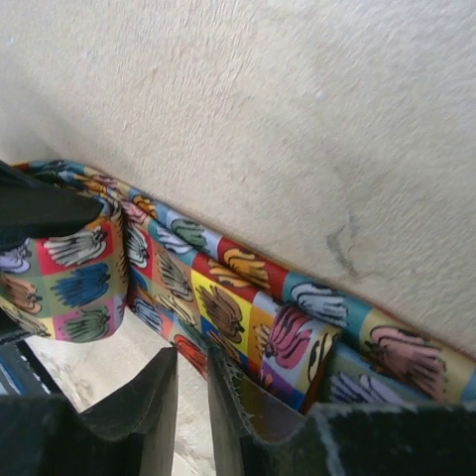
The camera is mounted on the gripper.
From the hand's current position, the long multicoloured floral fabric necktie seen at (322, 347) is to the right.
